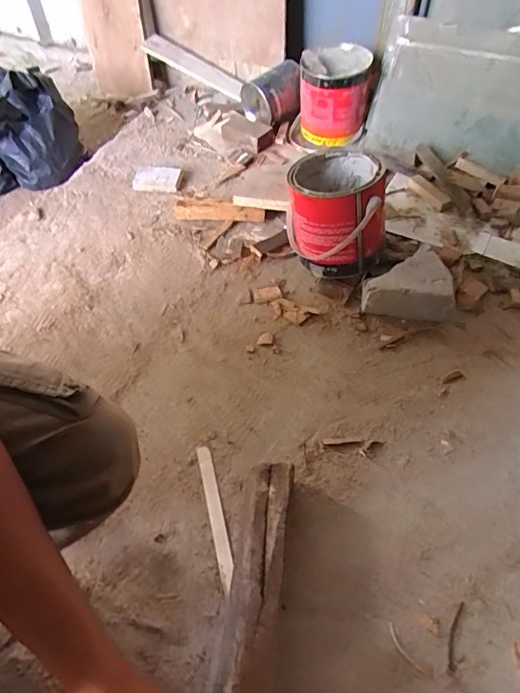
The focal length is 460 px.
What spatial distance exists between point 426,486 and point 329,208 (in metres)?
0.423

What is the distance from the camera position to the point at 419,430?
0.649 m

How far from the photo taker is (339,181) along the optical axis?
2.706ft

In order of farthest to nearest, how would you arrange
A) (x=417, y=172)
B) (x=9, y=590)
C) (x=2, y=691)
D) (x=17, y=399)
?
(x=417, y=172) > (x=2, y=691) > (x=17, y=399) > (x=9, y=590)

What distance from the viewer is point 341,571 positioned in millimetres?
541

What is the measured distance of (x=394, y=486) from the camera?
598 mm

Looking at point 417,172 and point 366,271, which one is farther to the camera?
point 417,172

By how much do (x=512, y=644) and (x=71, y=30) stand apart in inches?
72.00

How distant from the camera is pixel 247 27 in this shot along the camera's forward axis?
1100 millimetres

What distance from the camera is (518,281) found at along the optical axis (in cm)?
80.5

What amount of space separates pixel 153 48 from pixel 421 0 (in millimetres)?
640

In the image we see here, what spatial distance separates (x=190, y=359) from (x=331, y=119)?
653 millimetres

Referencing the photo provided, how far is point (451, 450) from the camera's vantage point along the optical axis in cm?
62.4

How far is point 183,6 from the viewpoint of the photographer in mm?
1114

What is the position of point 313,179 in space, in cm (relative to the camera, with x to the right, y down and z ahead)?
(9.5, -29.4, 81.8)

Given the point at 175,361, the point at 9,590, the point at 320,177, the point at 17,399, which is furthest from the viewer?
the point at 320,177

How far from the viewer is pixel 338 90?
97.0cm

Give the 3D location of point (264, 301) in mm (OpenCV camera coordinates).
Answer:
(8, -77, 788)

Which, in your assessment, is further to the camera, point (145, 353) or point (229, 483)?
point (145, 353)

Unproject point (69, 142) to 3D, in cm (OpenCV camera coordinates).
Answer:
(-43.5, -46.7, 106.1)

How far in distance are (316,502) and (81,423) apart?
1.073 ft

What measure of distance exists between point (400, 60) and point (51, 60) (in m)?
1.168
